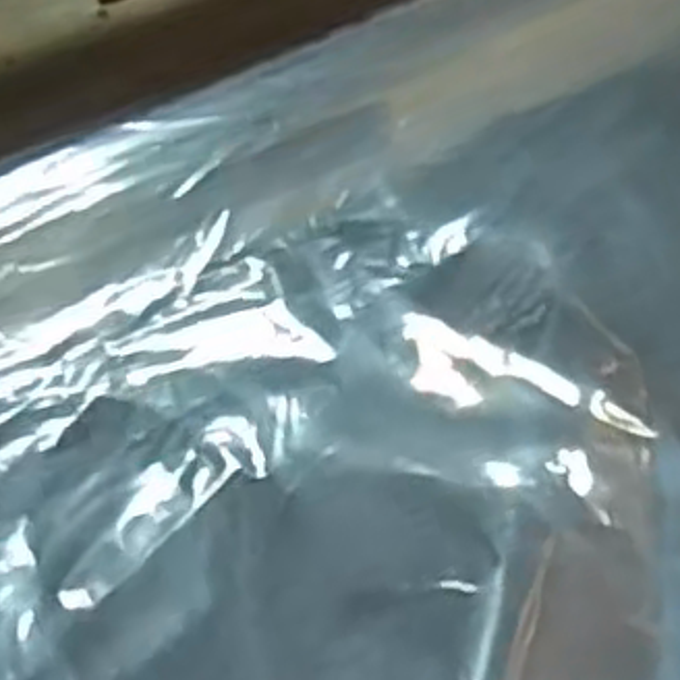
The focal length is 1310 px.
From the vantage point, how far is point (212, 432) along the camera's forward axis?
32.7 cm

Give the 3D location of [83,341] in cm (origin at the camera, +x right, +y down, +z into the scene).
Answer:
(-6.6, 0.0, 34.0)

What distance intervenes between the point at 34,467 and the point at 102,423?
2.0cm

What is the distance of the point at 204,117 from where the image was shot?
358mm

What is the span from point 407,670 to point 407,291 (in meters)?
0.101

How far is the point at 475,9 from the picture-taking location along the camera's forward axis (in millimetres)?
373

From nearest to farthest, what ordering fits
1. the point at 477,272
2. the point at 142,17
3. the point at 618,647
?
the point at 618,647 → the point at 477,272 → the point at 142,17

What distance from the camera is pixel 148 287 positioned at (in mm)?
346

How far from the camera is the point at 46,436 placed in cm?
32.8

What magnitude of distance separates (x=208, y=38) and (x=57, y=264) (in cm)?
8.6

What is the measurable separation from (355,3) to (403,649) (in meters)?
0.191

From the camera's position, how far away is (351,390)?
13.04 inches

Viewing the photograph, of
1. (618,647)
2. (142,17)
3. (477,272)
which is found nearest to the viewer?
(618,647)

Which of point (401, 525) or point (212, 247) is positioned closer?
point (401, 525)

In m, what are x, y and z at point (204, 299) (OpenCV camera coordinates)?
(-0.036, -0.011, 0.345)

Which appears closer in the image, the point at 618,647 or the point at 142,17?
the point at 618,647

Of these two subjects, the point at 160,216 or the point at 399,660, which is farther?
the point at 160,216

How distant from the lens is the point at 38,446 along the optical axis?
0.326m

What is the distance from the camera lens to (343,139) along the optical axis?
36.2 cm

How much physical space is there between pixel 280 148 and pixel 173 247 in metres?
0.041

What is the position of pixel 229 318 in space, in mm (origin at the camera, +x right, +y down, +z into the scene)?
(-29, -6, 342)

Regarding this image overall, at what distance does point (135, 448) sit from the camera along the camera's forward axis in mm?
326
